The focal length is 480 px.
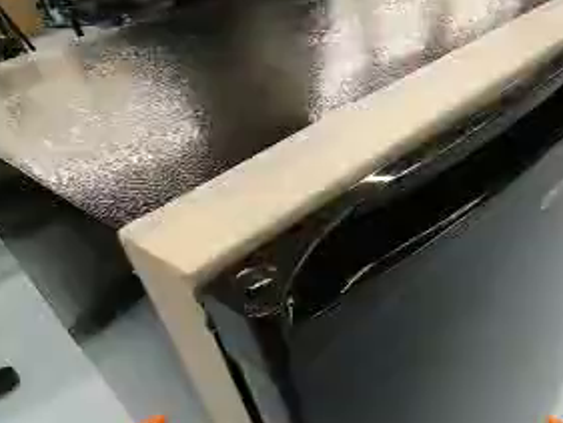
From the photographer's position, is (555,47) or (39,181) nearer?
(39,181)

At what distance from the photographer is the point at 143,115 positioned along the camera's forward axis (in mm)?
313

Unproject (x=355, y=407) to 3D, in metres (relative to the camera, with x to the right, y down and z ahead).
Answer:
(0.032, 0.087, 0.200)

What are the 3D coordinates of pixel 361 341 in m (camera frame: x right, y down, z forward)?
(0.032, 0.052, 0.186)

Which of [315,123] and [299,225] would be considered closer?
[299,225]

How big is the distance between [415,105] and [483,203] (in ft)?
0.22

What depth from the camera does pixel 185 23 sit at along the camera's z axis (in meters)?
0.50

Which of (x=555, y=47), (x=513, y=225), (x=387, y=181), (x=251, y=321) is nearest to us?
(x=251, y=321)

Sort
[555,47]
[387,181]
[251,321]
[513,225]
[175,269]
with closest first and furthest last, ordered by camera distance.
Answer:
[251,321] < [175,269] < [387,181] < [513,225] < [555,47]

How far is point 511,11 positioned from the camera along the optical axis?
39.1 cm

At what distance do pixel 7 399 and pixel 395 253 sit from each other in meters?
1.29

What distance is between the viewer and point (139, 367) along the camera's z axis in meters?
0.33

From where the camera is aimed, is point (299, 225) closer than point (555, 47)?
Yes

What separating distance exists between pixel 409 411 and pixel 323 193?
0.438 feet

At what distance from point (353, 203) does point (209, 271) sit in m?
0.06

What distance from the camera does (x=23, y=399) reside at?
117.3cm

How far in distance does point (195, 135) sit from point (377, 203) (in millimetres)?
116

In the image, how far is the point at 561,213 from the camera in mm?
312

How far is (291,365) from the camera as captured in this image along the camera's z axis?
16.1cm

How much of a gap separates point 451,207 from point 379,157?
39mm

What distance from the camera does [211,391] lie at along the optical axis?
22.8 centimetres

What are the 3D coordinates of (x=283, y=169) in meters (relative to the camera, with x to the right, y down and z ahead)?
(0.002, -0.017, 0.221)

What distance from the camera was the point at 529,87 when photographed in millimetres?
270
